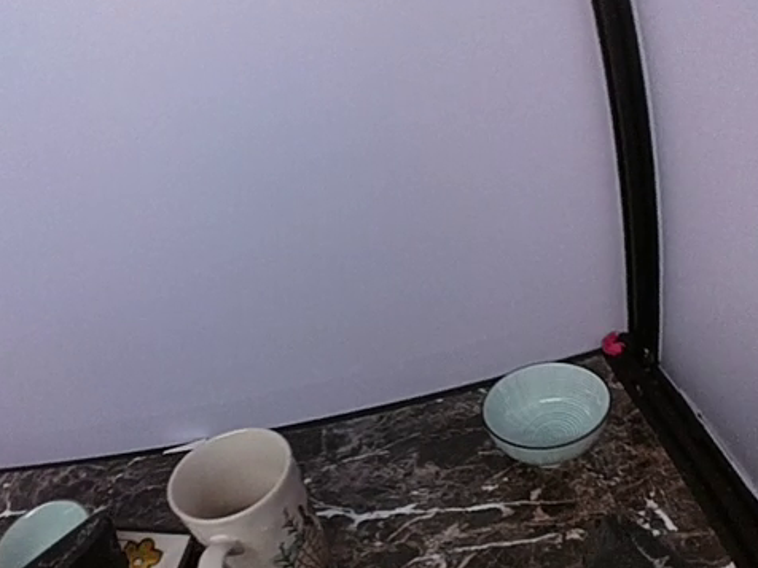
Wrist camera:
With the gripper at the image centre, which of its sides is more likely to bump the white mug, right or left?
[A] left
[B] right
A
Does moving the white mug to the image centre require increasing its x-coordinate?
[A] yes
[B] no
A
